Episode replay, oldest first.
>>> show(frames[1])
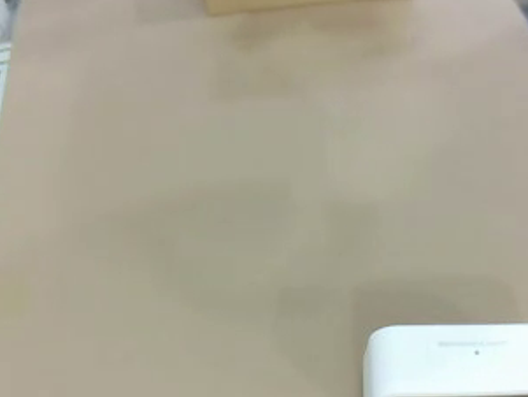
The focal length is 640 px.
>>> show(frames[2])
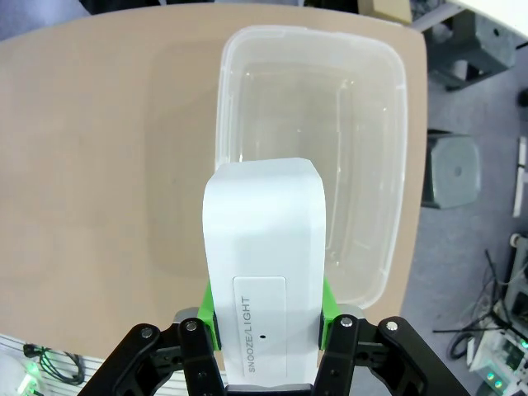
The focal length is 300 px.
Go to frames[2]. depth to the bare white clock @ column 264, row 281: 11.0 centimeters
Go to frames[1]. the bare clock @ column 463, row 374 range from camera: 38.3 centimeters
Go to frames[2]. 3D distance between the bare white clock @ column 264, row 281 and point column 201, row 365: 3.9 centimeters
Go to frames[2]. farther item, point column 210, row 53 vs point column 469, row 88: point column 469, row 88
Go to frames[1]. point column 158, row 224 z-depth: 54.1 centimeters
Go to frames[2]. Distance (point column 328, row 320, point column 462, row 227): 177.5 centimeters
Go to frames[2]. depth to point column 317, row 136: 40.7 centimeters
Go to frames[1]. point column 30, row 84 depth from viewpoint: 64.9 centimeters
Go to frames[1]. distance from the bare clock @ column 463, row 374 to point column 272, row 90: 35.0 centimeters
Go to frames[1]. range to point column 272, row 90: 63.0 centimeters
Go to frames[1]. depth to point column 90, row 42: 68.6 centimeters
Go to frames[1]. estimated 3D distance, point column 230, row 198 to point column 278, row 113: 10.8 centimeters
